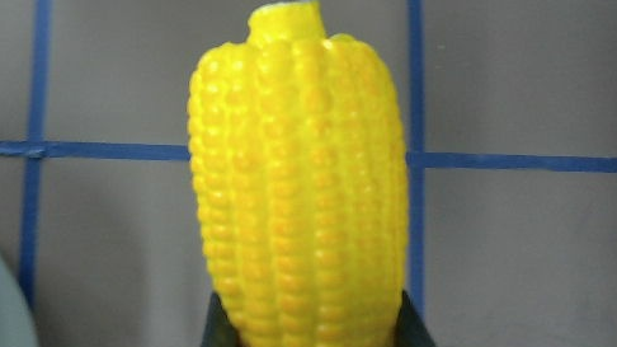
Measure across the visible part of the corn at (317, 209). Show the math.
True span ≈ 4.7 cm
Edge pixels: (200, 217), (405, 204)
Apparent span = √((405 − 200)² + (217 − 204)²) = 205 px
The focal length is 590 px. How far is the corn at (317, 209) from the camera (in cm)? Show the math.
Depth = focal length × true span ÷ apparent span = 590 × 4.7 ÷ 205 = 13.5 cm
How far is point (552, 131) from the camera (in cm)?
38.9
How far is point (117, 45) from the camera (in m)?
0.372
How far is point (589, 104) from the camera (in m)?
0.392
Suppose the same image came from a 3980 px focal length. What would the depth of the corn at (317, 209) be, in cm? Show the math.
Depth = focal length × true span ÷ apparent span = 3980 × 4.7 ÷ 205 = 91.2 cm
